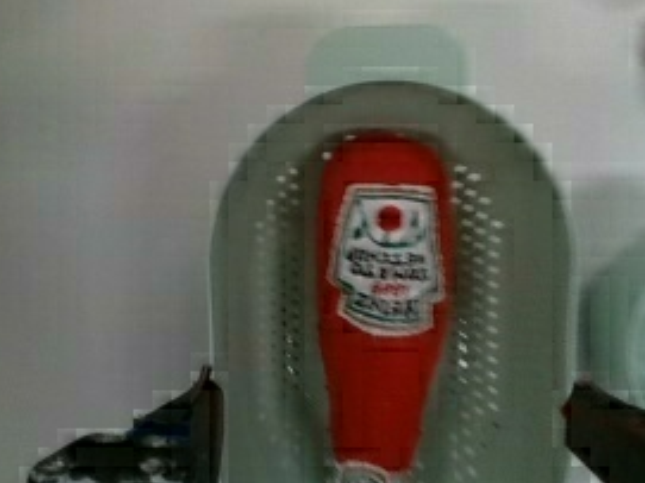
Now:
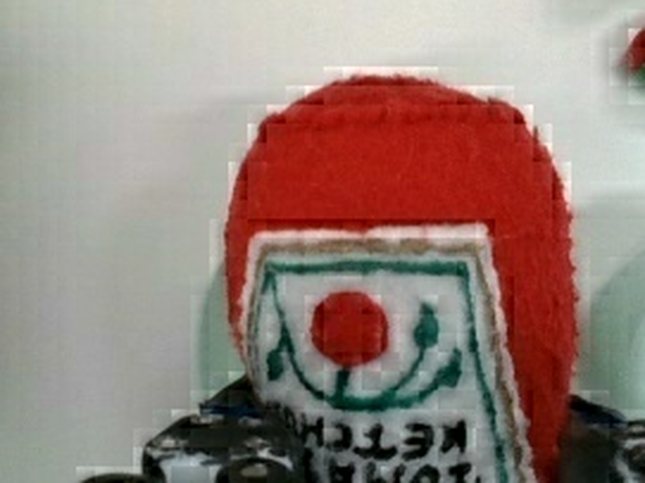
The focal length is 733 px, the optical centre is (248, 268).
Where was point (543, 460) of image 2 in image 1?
moved
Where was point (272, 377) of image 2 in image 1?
moved
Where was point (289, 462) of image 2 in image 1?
on the gripper
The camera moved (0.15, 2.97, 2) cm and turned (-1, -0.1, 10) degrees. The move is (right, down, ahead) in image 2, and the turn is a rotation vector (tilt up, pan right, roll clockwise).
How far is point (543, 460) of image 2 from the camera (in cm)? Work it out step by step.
In image 1: it moved, so can't triangulate
Depth: about 13.1 cm
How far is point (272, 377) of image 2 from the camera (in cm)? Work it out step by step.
In image 1: it moved, so can't triangulate
Depth: about 13.3 cm
